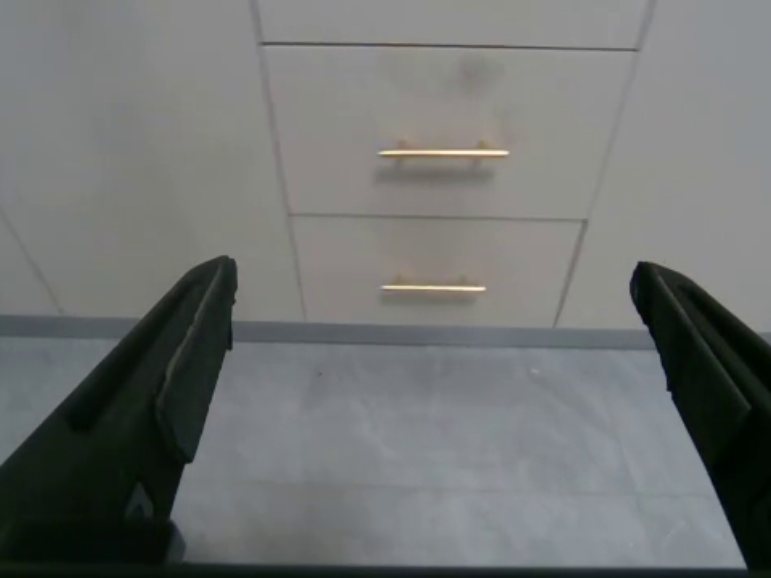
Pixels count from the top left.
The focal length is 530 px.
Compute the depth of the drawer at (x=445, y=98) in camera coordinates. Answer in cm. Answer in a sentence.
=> From the viewpoint of this photo, the drawer at (x=445, y=98) is 58.6 cm away.
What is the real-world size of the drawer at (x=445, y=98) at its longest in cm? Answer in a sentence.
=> Tip to tip, the drawer at (x=445, y=98) measures about 39.1 cm.
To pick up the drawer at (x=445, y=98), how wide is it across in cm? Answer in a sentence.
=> Width-wise, the drawer at (x=445, y=98) comes in at 20.7 cm.
